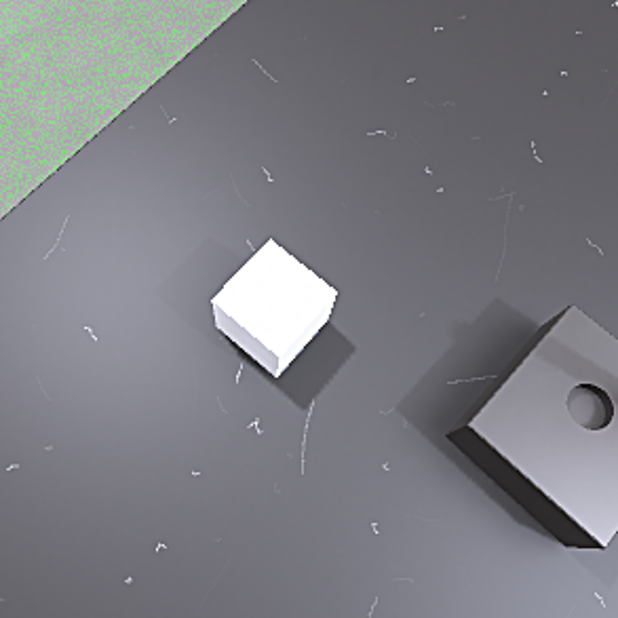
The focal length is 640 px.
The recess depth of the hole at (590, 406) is 0.7 centimetres.
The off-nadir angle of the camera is 20°.
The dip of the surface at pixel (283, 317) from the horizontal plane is 0°.
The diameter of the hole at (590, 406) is 1.8 centimetres.
